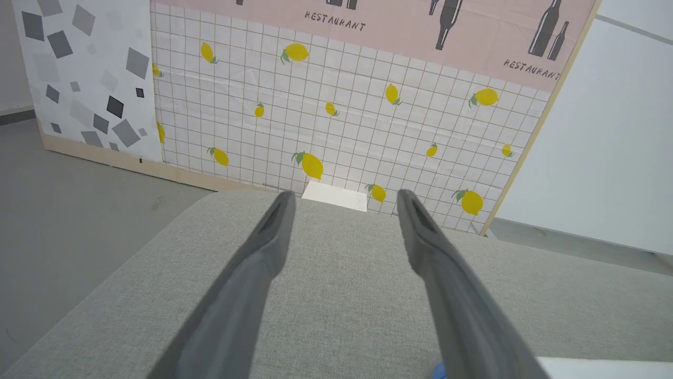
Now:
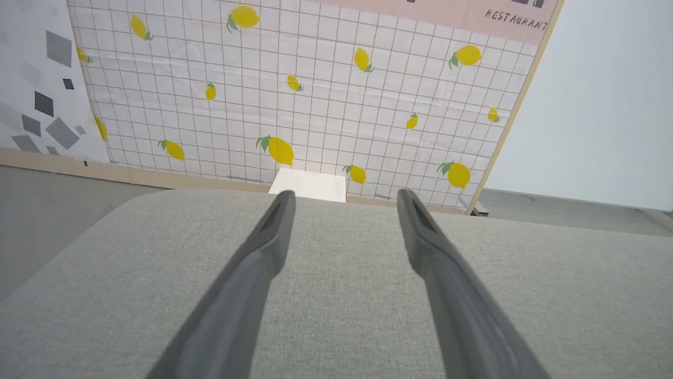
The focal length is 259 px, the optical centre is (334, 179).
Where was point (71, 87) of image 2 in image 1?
[142, 95]
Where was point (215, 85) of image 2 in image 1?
[264, 105]
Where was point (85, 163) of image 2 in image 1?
[140, 160]
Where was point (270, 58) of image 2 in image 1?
[313, 87]
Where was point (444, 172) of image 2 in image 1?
[458, 199]
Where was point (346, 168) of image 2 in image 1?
[368, 186]
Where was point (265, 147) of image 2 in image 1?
[299, 161]
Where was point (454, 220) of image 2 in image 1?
[462, 236]
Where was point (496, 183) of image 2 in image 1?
[509, 215]
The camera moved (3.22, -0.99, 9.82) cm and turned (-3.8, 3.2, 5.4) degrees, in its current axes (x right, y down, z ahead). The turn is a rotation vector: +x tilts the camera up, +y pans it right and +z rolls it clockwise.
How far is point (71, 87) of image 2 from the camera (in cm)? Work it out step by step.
Same point in image 1: (142, 95)
Lens distortion: too large to triangulate
Estimated depth ≈ 73.5 cm
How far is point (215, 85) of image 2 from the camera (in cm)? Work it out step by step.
Same point in image 1: (264, 105)
Lens distortion: small
Corrected for the turn = (264, 105) rotated by (3.8, -3.2, -5.4) degrees = (239, 92)
Parallax in x = 239 − 215 = 24 px
Pixels from centre = 239 − 334 = -95 px
Depth = (focal length × move right − pixels from centre × move ahead) ÷ parallax = (259 × 3.22 − (-95) × 9.82) ÷ 24 = (833.98 − (-932.9)) ÷ 24 = 1766.88 ÷ 24 = 73.6 cm
